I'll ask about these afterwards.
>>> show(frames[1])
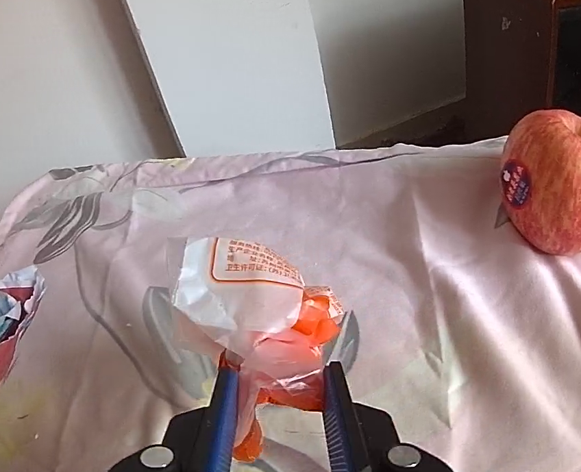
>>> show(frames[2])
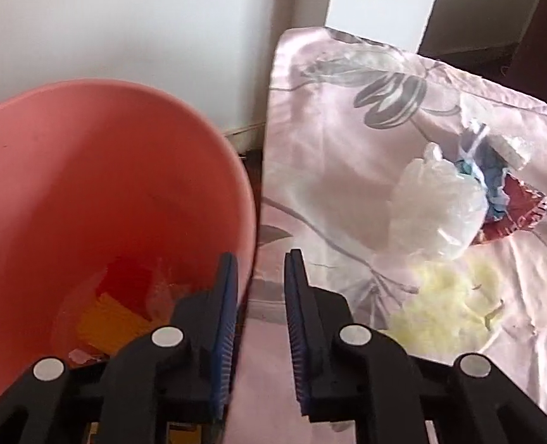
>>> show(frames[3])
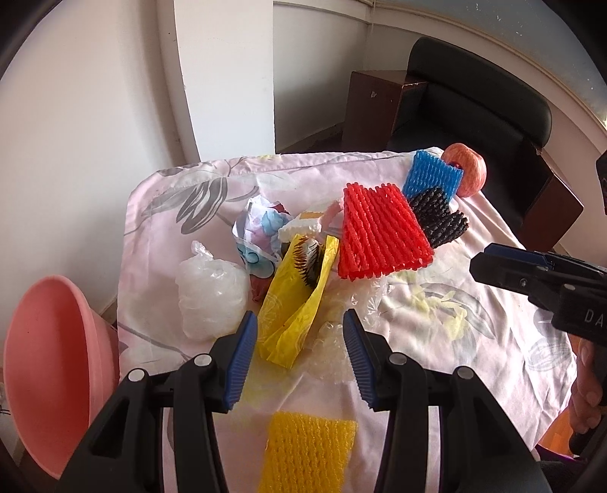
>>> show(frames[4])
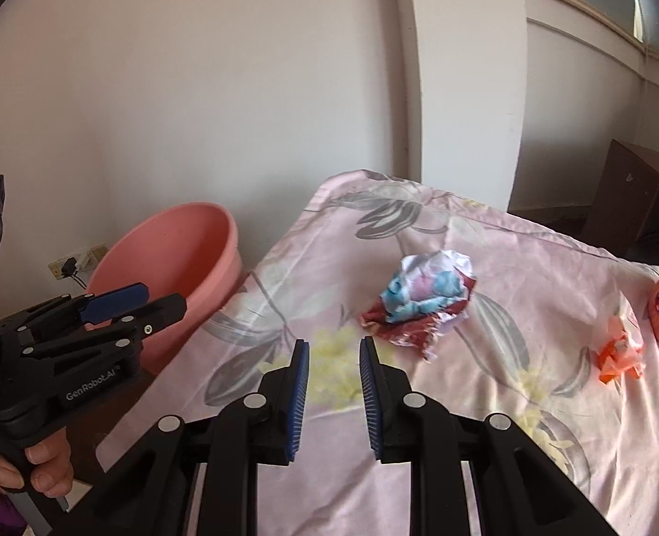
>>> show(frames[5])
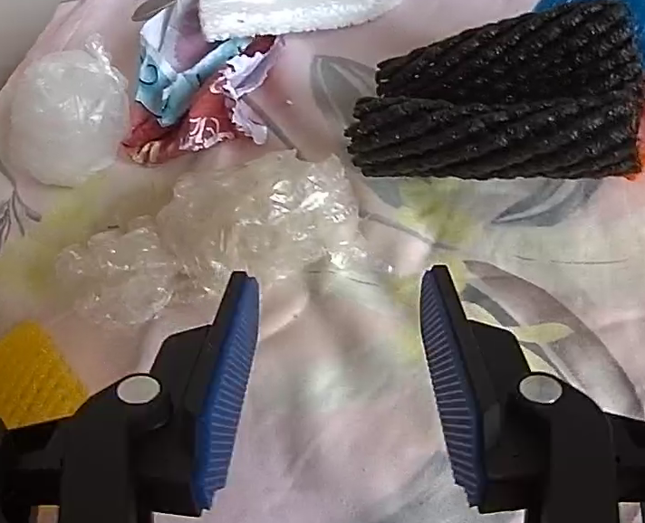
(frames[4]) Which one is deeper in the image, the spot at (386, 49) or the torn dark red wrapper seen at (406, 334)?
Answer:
the spot at (386, 49)
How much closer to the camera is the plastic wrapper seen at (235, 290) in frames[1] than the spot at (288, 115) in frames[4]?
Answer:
456 mm
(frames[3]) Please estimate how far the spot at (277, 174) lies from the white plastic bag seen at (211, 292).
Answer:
182 mm
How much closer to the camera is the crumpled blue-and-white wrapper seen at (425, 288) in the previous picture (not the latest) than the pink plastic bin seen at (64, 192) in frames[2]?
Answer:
78 mm
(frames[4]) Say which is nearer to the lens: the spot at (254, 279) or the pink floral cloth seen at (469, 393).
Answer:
the pink floral cloth seen at (469, 393)
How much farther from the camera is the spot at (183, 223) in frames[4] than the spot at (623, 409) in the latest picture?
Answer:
222 mm
